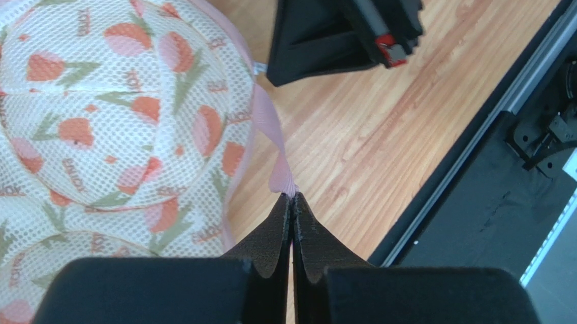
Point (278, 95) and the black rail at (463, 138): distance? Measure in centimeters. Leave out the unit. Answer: 18.2
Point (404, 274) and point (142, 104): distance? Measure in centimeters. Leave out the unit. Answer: 19.1
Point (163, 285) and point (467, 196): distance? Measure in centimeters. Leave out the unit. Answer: 32.8
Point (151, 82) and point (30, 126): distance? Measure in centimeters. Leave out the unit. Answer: 7.2
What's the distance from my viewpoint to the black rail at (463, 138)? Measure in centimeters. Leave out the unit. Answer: 30.7
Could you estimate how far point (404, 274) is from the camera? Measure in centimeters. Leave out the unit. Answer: 3.3
